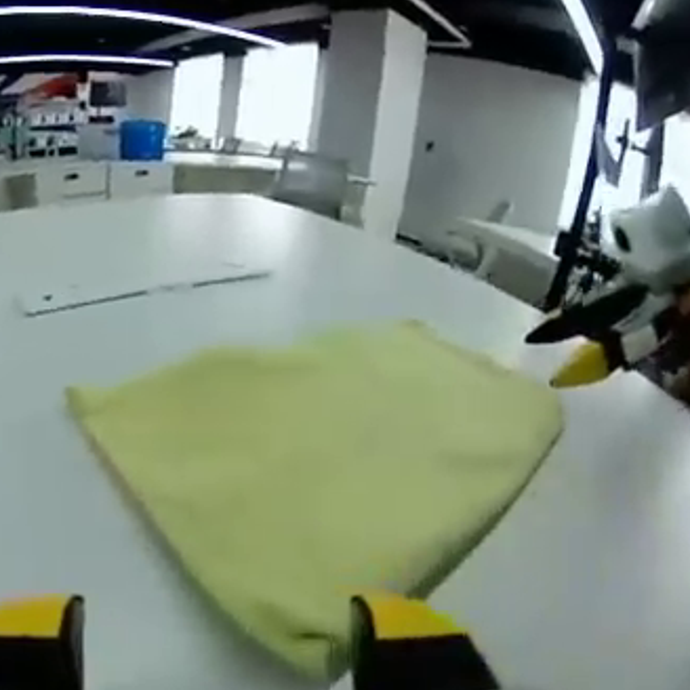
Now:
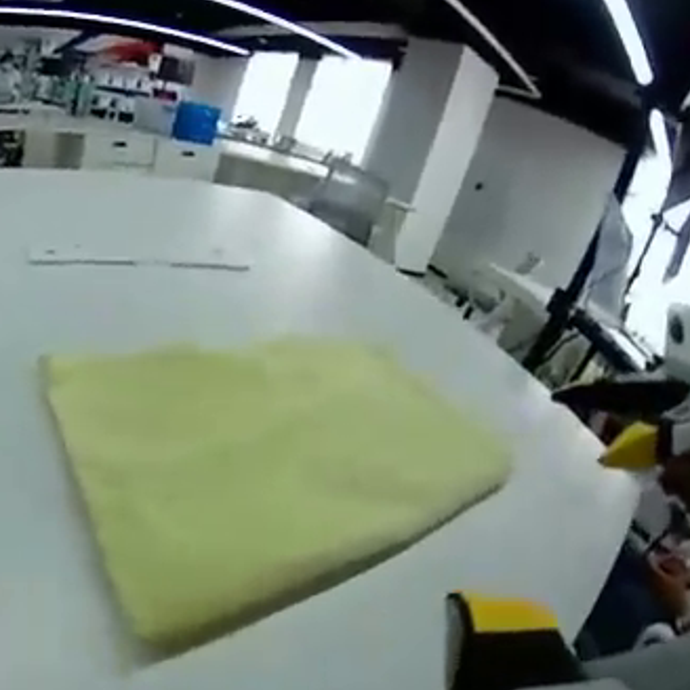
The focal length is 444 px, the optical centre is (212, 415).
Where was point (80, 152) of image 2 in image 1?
[33, 193]
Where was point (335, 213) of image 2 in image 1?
[306, 201]
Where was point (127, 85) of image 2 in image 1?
[60, 120]
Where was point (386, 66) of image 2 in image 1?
[312, 47]
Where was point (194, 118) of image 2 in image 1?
[141, 136]
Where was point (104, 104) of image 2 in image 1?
[41, 143]
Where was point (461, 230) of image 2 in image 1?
[422, 193]
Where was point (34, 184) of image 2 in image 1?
[1, 228]
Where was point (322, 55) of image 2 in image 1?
[247, 50]
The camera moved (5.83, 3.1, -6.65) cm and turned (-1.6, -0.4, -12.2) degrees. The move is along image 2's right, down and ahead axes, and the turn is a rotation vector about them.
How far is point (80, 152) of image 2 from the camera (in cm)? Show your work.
Match in image 1: (33, 193)
Lens distortion: too large to triangulate
Depth by eye ≈ 201.2 cm
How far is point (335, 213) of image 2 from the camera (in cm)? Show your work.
Match in image 1: (306, 201)
Lens distortion: too large to triangulate
Depth by eye ≈ 265.0 cm
